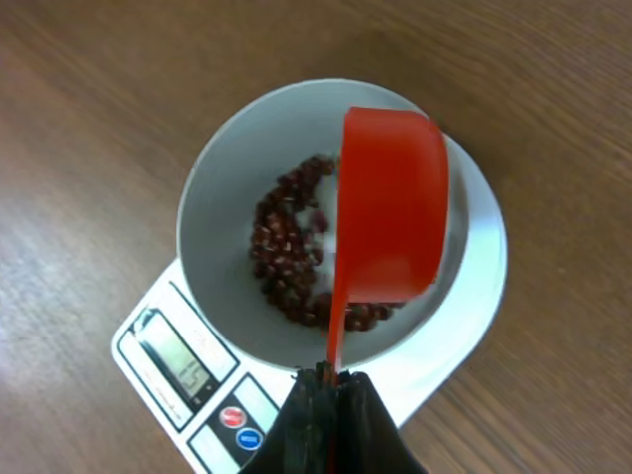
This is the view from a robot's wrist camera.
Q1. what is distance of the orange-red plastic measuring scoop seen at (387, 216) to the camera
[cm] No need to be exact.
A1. 10 cm

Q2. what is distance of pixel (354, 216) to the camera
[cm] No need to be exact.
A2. 10 cm

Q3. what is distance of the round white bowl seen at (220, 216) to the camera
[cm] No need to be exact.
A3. 20 cm

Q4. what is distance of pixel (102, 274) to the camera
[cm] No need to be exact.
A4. 30 cm

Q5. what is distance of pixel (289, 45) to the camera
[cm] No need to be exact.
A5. 30 cm

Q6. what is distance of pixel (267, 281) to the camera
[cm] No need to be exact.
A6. 21 cm

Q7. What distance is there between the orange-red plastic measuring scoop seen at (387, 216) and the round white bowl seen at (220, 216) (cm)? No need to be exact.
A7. 12 cm

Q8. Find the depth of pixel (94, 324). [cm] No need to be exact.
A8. 29 cm

